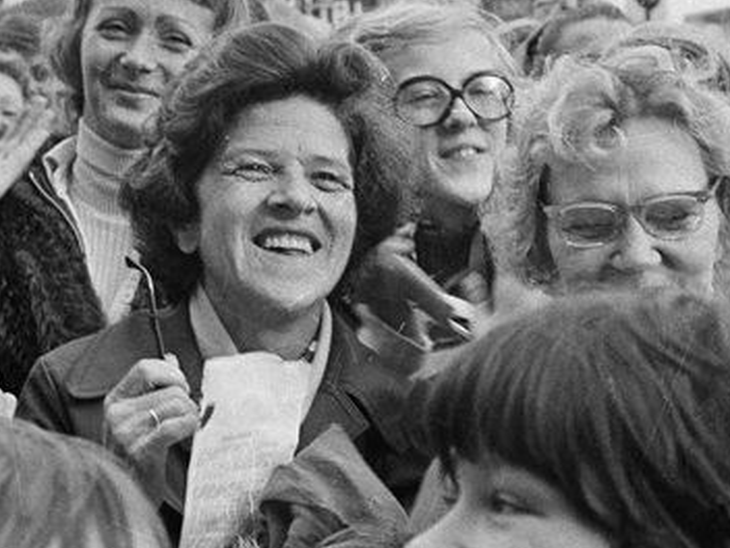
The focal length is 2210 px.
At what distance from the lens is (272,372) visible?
11.3 ft

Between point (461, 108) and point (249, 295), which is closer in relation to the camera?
point (249, 295)

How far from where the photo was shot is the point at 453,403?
2136 millimetres

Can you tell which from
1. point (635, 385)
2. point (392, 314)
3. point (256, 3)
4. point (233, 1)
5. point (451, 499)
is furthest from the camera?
point (256, 3)

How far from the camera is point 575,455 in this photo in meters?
2.05

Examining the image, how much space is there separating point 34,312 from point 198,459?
1247 mm

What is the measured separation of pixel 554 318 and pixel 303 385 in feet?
4.83

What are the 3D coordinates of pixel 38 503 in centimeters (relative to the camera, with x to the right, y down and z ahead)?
(-31, 22, 216)

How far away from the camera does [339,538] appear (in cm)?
284

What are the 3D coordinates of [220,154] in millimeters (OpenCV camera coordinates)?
(-239, -198, 3749)

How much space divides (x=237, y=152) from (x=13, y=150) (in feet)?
3.29

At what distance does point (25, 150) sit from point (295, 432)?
4.62 feet

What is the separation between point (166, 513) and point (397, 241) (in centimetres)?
101

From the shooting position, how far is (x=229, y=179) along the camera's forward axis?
3.71 m

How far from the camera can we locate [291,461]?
317 cm

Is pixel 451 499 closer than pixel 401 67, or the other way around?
pixel 451 499

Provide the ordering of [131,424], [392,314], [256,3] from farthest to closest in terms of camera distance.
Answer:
1. [256,3]
2. [392,314]
3. [131,424]

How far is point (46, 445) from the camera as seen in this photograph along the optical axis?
2238 mm

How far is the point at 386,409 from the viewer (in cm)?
357

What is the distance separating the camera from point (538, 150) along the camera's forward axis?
357 cm

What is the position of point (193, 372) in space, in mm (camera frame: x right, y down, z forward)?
(-278, 161, 3647)

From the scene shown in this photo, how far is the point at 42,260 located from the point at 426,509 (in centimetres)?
203
